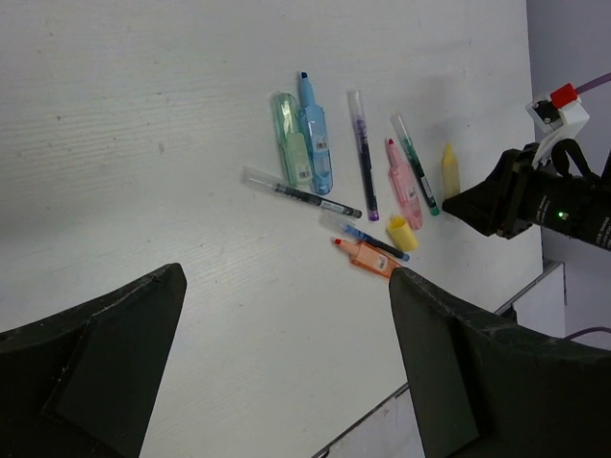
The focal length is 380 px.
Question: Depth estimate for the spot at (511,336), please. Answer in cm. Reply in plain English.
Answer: In camera coordinates, the spot at (511,336) has a depth of 7.8 cm.

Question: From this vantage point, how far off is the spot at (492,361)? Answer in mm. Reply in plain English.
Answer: The distance from the camera to the spot at (492,361) is 70 mm.

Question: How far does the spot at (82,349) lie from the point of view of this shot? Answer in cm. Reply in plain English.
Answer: From the lens, the spot at (82,349) is about 8.2 cm away.

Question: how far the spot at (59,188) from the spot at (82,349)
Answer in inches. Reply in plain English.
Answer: The spot at (59,188) and the spot at (82,349) sit about 8.6 in from each other.

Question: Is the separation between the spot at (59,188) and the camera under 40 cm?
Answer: Yes.

